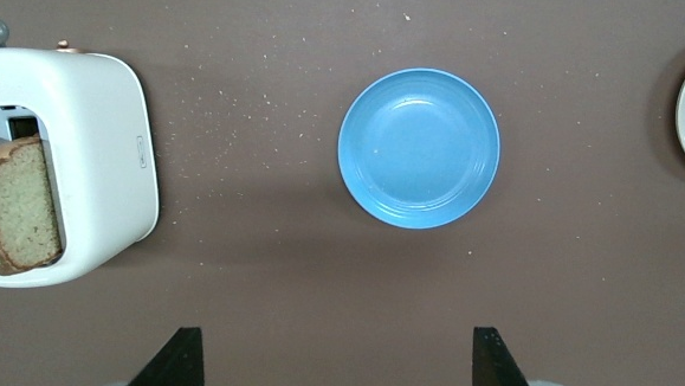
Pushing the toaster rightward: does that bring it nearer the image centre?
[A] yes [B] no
[A] yes
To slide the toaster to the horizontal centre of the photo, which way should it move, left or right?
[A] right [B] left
[A] right
